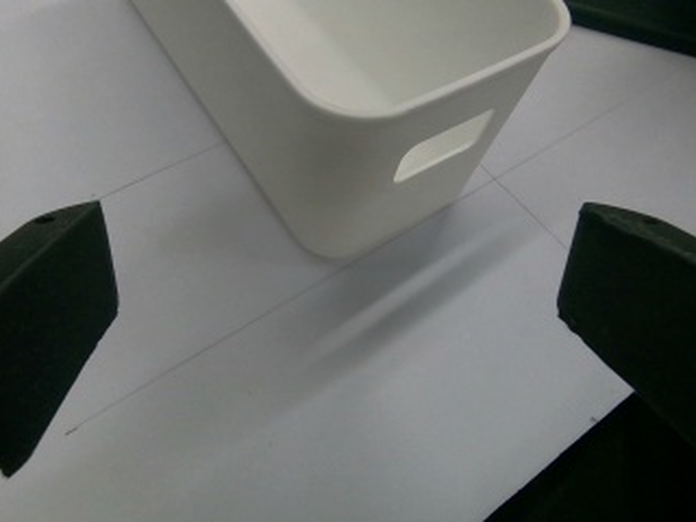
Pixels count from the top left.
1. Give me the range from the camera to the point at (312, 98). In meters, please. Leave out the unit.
0.126
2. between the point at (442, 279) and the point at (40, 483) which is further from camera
point at (442, 279)
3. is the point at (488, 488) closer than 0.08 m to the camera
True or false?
false
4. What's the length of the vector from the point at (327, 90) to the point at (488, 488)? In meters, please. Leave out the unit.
0.204
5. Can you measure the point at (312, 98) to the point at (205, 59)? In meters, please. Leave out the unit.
0.098
